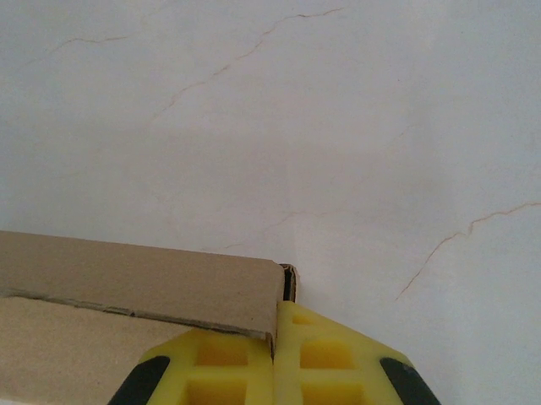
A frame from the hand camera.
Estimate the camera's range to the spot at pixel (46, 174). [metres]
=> 0.32 metres
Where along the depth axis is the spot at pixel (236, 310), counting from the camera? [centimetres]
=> 7 centimetres
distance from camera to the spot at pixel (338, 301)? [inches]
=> 10 inches
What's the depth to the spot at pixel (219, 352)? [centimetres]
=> 7 centimetres
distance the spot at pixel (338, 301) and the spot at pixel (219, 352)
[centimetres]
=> 20 centimetres
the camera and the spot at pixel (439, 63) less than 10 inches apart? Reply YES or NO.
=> NO
